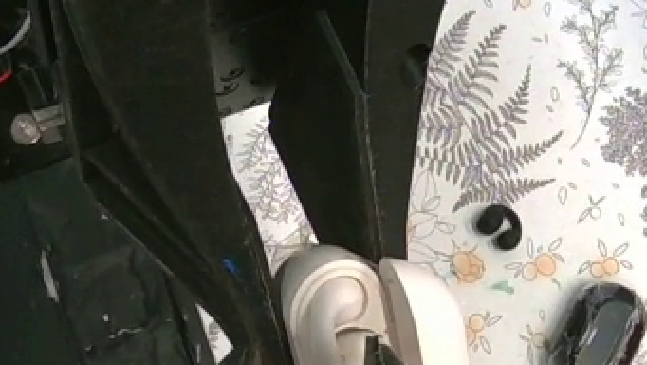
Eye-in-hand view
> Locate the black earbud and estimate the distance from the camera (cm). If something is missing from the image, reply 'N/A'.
(498, 225), 41.9 cm
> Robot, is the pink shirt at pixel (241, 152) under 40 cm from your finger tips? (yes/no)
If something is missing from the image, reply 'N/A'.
N/A
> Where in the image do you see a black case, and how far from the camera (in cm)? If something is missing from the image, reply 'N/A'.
(600, 339), 39.5 cm
